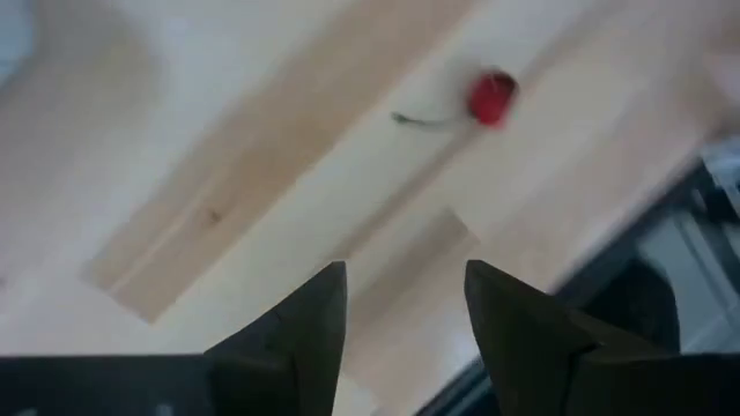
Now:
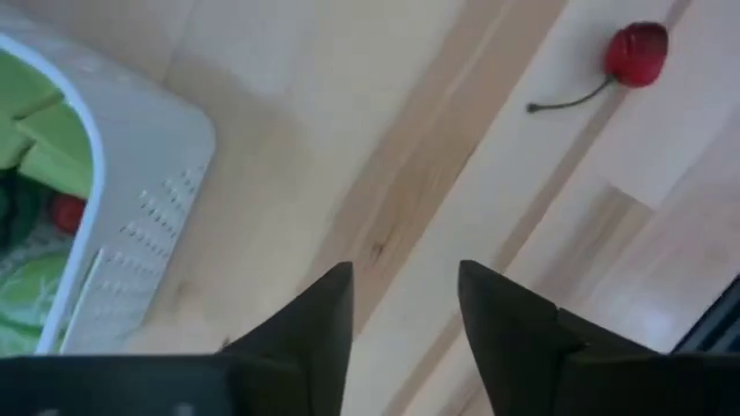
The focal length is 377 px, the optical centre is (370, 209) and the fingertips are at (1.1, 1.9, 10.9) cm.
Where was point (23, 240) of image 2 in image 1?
out of view
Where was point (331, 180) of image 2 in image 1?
[177, 129]
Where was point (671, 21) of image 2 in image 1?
[530, 77]
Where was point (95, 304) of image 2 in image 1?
out of view
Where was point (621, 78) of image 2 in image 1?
[475, 115]
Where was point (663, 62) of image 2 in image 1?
[509, 112]
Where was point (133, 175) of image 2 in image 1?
out of view
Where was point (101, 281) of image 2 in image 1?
out of view
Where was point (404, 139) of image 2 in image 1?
[266, 111]
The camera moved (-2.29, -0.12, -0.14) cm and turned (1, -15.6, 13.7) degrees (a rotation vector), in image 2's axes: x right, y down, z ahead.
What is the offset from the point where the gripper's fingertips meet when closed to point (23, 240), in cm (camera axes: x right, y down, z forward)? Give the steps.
Match in image 1: out of view, so can't triangulate
Depth ≈ 14.6 cm
Right of the camera ≈ -13.6 cm
Down from the camera ≈ 1.2 cm
Offset = (right, down, depth) - fingertips = (-13.6, 1.2, 14.6) - (1.1, 1.9, 10.9) = (-14.7, -0.7, 3.7) cm
Between the fingers? no
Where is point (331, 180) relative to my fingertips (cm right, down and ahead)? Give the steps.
Match in image 1: (177, 129)
Lens distortion: small
Corrected for the turn = (177, 129) rotated by (-1, 15.6, -13.7) degrees = (282, 175)
Disparity in x = 282 - 331 = -49 px
Pixels from centre = 282 - 370 = -88 px
Depth = (focal length × move right - pixels from centre × move ahead) / disparity = (377 × (-2.29) - (-88) × (-0.14)) / (-49) = (-863.33 - 12.32) / (-49) = -875.65 / (-49) = 17.9 cm
Right of the camera = (x - centre x) × depth / focal length = (331 - 370) × 17.9 / 377 = -1.9 cm
Down from the camera = (y - centre y) × depth / focal length = (180 - 209) × 17.9 / 377 = -1.4 cm
Offset = (right, down, depth) - fingertips = (-1.9, -1.4, 17.9) - (1.1, 1.9, 10.9) = (-3.0, -3.3, 7.0) cm
Between the fingers? no
